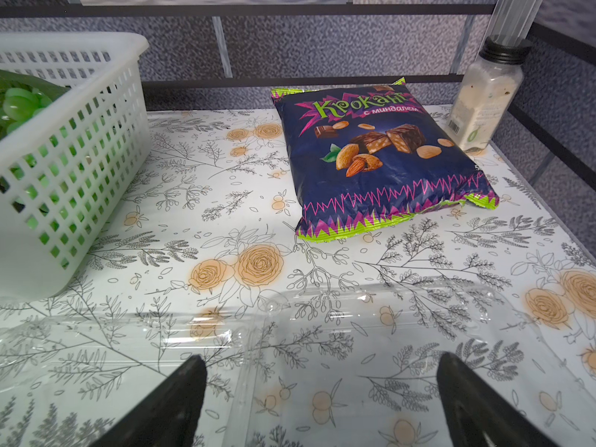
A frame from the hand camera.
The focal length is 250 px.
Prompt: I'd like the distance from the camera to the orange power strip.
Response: I can't find the orange power strip in this picture.

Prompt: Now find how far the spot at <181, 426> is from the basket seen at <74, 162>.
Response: 0.196 m

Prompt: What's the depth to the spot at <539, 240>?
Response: 0.201 m

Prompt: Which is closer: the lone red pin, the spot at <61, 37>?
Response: There isn't a lone red pin in this view.

